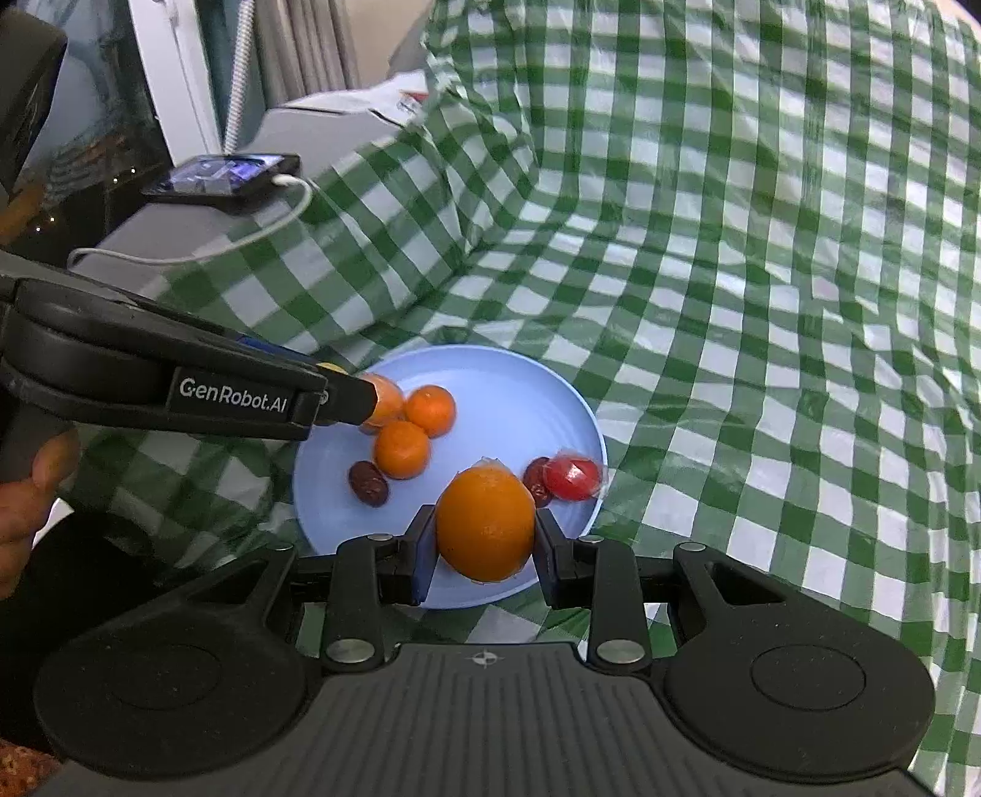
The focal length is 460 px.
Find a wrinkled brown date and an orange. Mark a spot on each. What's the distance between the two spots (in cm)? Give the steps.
Wrinkled brown date: pixel (366, 480), depth ~ 28.2 cm
Orange: pixel (485, 513), depth ~ 12.8 cm
Gap in the image plane ~ 7.7 cm
Depth gap = 28.2 - 12.8 = 15.4 cm
Straight-line distance = sqrt(gap in the image plane**2 + depth gap**2) = sqrt(7.7**2 + 15.4**2) = 17.2 cm
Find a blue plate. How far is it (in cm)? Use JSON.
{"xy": [519, 411], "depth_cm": 32.6}
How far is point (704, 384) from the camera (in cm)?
34.1
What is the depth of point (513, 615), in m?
0.240
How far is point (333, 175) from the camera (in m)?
0.346
